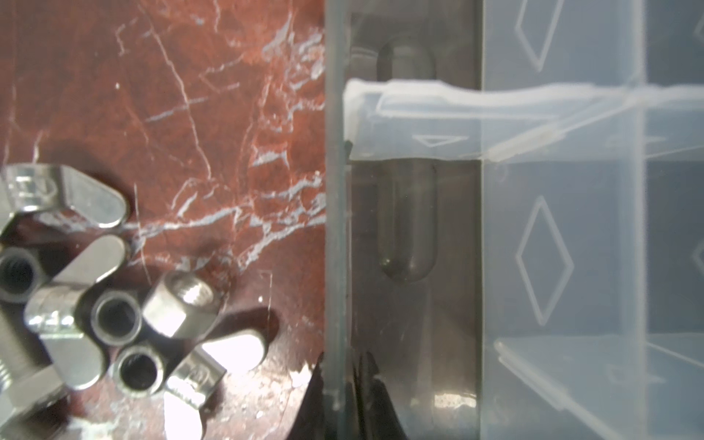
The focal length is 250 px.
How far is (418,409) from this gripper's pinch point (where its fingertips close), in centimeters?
4.1

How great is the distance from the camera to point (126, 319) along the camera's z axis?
10.5 cm

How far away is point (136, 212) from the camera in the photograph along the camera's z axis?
11.0cm

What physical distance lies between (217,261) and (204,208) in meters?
0.023

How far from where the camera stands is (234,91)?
110mm

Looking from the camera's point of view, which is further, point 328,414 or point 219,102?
point 219,102

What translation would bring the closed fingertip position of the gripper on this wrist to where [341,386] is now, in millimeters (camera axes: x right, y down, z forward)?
(-1, -13, -35)

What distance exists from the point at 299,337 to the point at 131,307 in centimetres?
7.2

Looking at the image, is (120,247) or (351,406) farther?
(120,247)

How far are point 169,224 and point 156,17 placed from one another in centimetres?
8.6

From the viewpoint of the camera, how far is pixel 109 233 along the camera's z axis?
4.35 inches

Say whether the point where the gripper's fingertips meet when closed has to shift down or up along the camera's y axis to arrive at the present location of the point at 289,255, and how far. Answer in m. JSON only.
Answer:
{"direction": "up", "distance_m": 0.036}

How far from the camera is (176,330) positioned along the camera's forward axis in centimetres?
10.0

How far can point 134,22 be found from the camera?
0.358 feet

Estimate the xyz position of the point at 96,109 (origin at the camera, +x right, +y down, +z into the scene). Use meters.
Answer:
(-0.110, -0.046, 0.109)

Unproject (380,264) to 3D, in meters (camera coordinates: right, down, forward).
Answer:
(0.015, 0.017, 0.105)

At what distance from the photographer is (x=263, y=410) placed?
0.112 meters

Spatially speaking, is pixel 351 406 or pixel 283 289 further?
pixel 283 289

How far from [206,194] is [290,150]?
4.2 cm

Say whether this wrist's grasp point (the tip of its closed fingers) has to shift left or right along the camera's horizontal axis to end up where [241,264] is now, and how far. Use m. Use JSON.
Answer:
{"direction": "left", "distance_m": 0.047}

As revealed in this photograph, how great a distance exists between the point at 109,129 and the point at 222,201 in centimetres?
5.8

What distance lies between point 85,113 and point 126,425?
0.433 feet

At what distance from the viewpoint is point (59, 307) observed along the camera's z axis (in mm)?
97

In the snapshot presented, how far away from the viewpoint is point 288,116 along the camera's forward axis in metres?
0.110

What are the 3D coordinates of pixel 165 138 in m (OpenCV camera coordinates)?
(-0.080, -0.034, 0.110)
